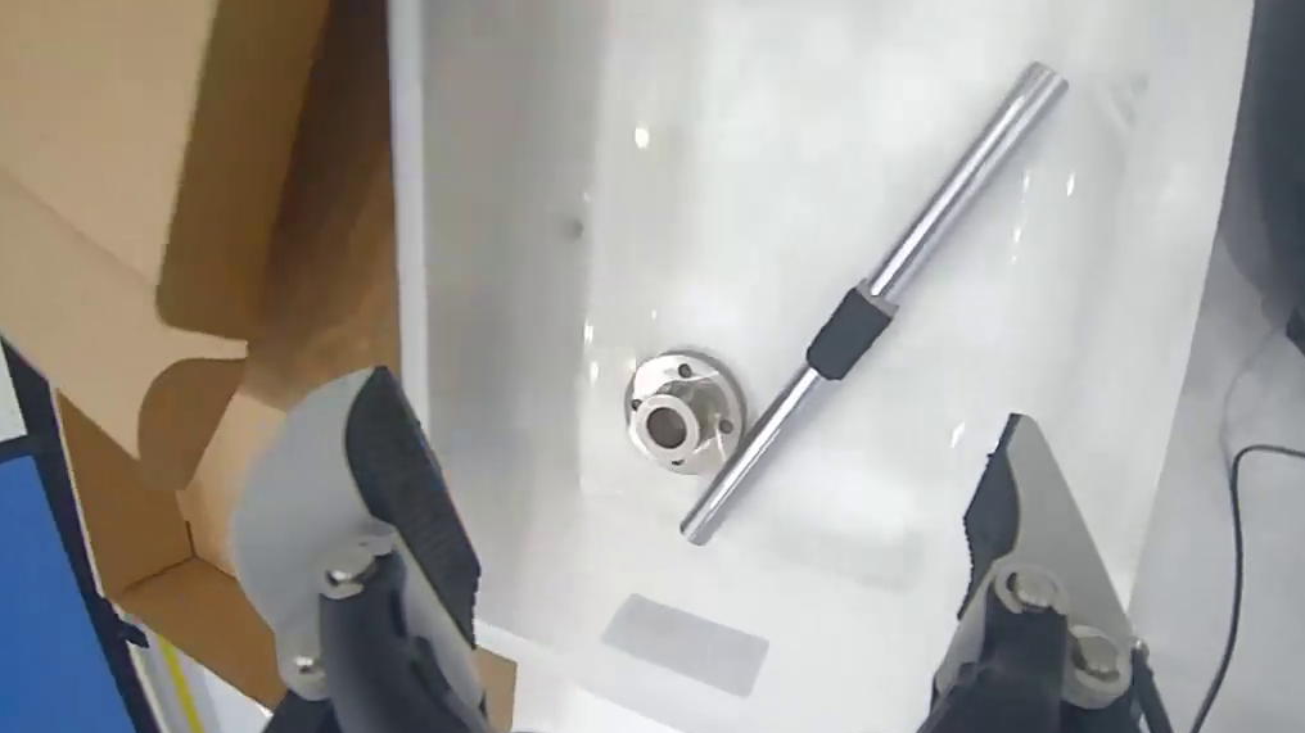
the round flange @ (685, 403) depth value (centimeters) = 26
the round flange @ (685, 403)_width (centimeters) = 5
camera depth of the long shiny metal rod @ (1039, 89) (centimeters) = 19
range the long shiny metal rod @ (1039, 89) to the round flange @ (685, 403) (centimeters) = 17
